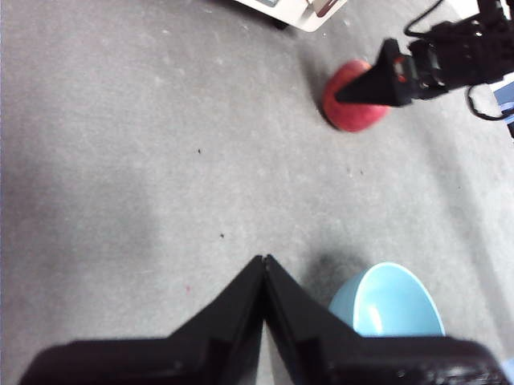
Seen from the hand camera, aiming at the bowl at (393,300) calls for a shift down.
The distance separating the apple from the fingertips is 32.1 cm.
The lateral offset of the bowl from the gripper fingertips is 12.3 cm right.
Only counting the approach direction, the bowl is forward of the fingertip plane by 18.6 cm.
